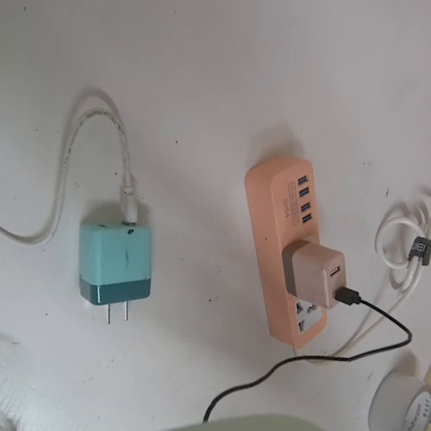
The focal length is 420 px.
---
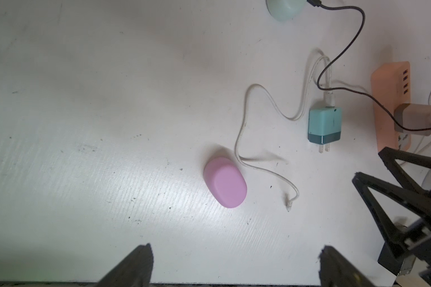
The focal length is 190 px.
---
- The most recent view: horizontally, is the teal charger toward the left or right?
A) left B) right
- B)
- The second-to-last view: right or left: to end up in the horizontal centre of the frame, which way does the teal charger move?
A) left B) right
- B)
